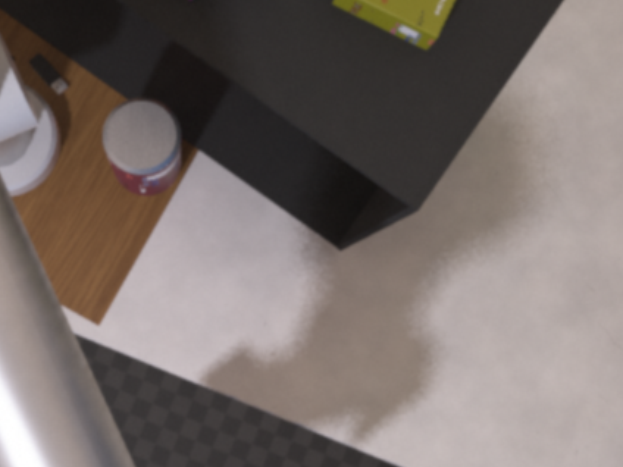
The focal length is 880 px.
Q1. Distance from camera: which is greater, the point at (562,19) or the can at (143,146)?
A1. point at (562,19)

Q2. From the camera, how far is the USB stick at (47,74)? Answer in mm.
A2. 836

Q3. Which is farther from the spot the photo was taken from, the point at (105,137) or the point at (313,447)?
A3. point at (313,447)

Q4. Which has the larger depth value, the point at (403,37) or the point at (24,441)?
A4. point at (403,37)

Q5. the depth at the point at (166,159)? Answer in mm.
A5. 732

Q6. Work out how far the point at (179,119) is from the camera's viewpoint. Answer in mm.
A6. 854

